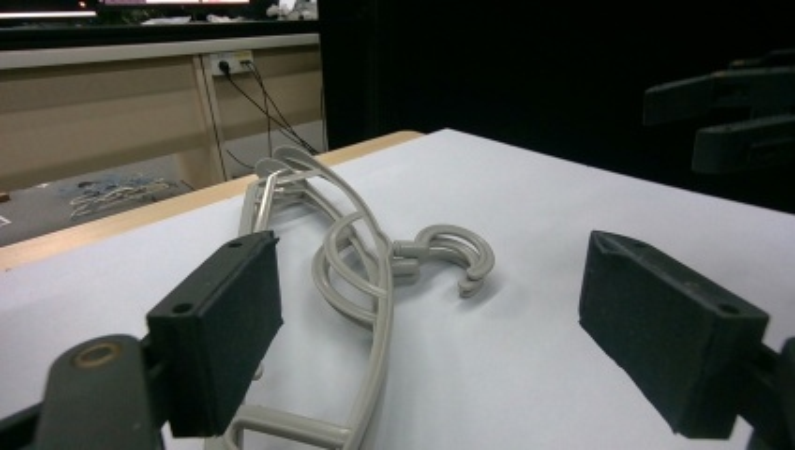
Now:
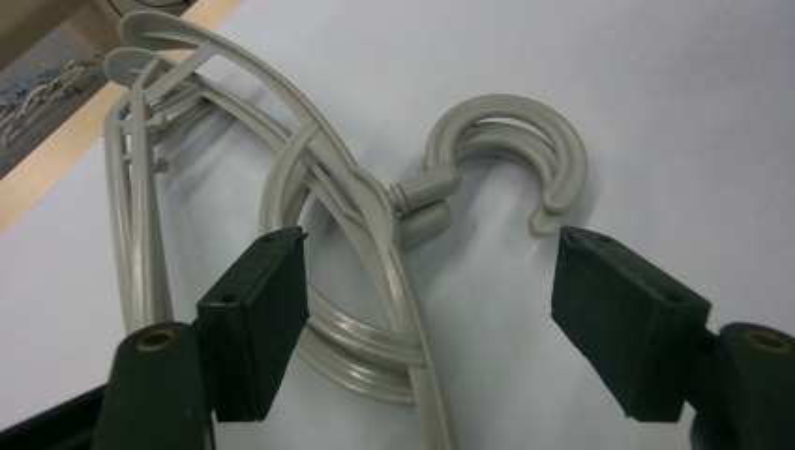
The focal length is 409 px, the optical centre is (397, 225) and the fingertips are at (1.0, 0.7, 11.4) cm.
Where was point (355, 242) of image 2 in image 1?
[368, 268]
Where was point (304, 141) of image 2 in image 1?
[354, 218]
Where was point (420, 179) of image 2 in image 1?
[410, 242]
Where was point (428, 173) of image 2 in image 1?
[414, 242]
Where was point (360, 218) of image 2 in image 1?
[374, 256]
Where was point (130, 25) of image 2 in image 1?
[280, 151]
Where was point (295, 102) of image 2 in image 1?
[358, 203]
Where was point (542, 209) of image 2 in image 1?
[466, 277]
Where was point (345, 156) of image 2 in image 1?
[377, 227]
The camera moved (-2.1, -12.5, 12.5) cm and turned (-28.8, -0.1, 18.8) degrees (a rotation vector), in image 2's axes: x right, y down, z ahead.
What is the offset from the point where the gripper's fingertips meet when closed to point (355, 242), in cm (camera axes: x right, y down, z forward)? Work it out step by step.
Match in image 1: (368, 268)
Lens distortion: small
Without the rotation = (368, 268) rotated by (28.8, 0.1, -18.8) degrees = (347, 65)
Shift in y = 65 - 242 = -177 px
Pixels from centre = 65 - 225 = -160 px
Depth = (focal length * move down - pixels from centre * move ahead) / shift = (409 * (-12.5) - (-160) * 12.5) / (-177) = (-5112.5 - (-2000)) / (-177) = -3112.5 / (-177) = 17.6 cm
Right of the camera = (x - centre x) * depth / focal length = (355 - 397) * 17.6 / 409 = -1.8 cm
Down from the camera = (y - centre y) * depth / focal length = (242 - 225) * 17.6 / 409 = 0.7 cm
Offset = (right, down, depth) - fingertips = (-1.8, 0.7, 17.6) - (1.0, 0.7, 11.4) = (-2.8, 0.0, 6.2) cm
Would the fingertips close on that exact spot? no
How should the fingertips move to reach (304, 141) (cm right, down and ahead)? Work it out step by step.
Match in image 1: (354, 218)
Lens distortion: small
Without the rotation = (354, 218) rotated by (28.8, 0.1, -18.8) degrees = (312, 13)
Shift in y = 13 - 141 = -128 px
Pixels from centre = 13 - 225 = -212 px
Depth = (focal length * move down - pixels from centre * move ahead) / shift = (409 * (-12.5) - (-212) * 12.5) / (-128) = (-5112.5 - (-2650)) / (-128) = -2462.5 / (-128) = 19.2 cm
Right of the camera = (x - centre x) * depth / focal length = (304 - 397) * 19.2 / 409 = -4.4 cm
Down from the camera = (y - centre y) * depth / focal length = (141 - 225) * 19.2 / 409 = -3.9 cm
Offset = (right, down, depth) - fingertips = (-4.4, -3.9, 19.2) - (1.0, 0.7, 11.4) = (-5.4, -4.6, 7.8) cm
Would the fingertips close on that exact spot? no
